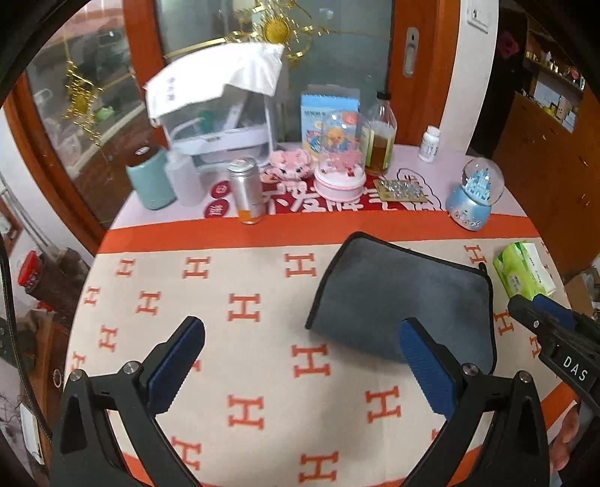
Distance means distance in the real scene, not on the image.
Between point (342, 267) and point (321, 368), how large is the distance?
0.148m

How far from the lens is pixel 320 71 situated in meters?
0.469

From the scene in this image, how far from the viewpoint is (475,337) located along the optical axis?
0.252 metres

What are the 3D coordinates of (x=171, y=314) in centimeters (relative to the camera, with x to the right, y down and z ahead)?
(-19.7, 9.4, 31.3)

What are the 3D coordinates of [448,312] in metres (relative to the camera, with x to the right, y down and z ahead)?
(0.228, 0.089, 0.289)

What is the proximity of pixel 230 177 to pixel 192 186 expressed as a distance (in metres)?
0.139

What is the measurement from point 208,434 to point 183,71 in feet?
2.038

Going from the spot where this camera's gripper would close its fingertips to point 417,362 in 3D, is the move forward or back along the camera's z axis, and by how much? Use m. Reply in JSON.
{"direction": "back", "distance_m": 0.044}

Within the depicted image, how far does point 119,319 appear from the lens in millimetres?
302

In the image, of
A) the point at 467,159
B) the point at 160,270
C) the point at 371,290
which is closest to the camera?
the point at 371,290

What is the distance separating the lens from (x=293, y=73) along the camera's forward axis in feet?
1.552

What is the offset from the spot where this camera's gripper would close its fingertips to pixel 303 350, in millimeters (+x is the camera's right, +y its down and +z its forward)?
(7, 90, 152)

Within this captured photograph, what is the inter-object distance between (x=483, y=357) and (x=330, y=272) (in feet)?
0.890

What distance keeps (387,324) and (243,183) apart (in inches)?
11.81

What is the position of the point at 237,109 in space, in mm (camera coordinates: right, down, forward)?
(-126, -297, 397)

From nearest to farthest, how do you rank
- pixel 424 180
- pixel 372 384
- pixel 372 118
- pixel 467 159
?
pixel 372 384 < pixel 372 118 < pixel 424 180 < pixel 467 159

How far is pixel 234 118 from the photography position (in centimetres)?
41.3

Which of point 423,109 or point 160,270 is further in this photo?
point 423,109

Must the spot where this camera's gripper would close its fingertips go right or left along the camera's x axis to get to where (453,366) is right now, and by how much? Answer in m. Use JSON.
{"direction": "right", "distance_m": 0.059}

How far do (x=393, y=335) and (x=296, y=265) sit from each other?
0.180m

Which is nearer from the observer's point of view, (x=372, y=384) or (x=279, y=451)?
(x=279, y=451)

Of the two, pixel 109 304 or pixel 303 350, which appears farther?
pixel 109 304

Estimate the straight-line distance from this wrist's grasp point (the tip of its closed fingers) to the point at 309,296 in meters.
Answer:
0.200

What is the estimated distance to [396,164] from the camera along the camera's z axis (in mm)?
531

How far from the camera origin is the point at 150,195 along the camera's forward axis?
421 millimetres

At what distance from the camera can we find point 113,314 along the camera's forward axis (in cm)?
30.6

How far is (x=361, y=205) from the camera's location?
439 mm
